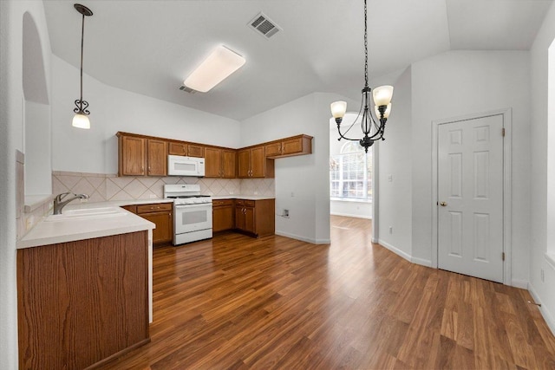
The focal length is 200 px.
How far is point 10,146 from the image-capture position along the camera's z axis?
867 millimetres

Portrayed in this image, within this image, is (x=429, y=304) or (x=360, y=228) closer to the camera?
(x=429, y=304)

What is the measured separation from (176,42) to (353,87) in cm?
295

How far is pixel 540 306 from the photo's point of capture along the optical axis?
6.26 ft

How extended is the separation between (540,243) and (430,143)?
1.52 m

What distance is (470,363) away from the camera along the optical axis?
4.40ft

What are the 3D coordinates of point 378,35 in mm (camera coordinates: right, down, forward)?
(1219, -1810, 2414)

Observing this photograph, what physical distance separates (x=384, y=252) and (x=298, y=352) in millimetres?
2646

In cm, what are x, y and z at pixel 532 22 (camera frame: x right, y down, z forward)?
(251, -159, 196)

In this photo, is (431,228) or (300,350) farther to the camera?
(431,228)

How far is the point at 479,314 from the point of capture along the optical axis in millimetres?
1824

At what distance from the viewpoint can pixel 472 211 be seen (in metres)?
2.57

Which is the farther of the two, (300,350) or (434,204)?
(434,204)

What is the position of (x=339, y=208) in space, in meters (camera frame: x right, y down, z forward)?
(2.44, 0.92, 7.87)

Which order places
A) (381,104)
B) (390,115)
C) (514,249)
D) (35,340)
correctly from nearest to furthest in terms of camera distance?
(35,340) < (381,104) < (514,249) < (390,115)

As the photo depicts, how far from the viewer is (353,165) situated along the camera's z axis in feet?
25.2

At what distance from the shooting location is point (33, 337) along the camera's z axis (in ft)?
3.60

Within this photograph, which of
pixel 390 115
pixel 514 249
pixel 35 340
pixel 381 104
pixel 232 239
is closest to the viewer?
pixel 35 340

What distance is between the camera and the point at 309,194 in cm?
411

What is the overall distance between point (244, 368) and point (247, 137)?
4.95 metres

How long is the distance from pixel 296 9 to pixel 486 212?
325cm

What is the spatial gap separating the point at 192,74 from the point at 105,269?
114 inches

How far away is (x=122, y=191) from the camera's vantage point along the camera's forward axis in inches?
150
